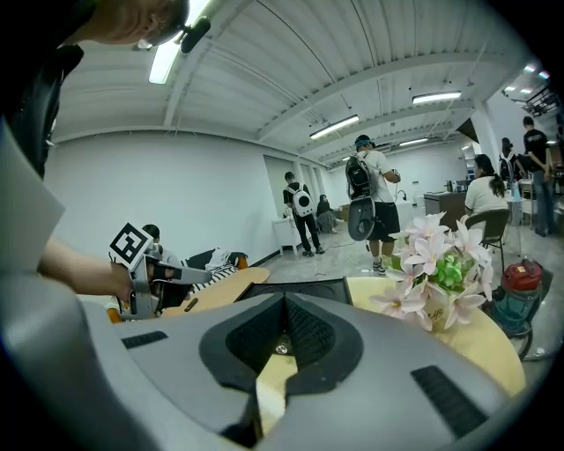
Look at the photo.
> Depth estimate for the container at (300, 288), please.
Approx. 1.0 feet
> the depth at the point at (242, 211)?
Approx. 8.2 feet
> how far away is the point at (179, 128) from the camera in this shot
Approx. 4.9 feet
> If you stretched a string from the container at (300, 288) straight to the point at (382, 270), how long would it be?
Approx. 5.4 feet
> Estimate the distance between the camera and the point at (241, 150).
Approx. 8.6 feet
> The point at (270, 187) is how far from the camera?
Approx. 10.3 feet
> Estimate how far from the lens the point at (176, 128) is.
Approx. 4.8 feet
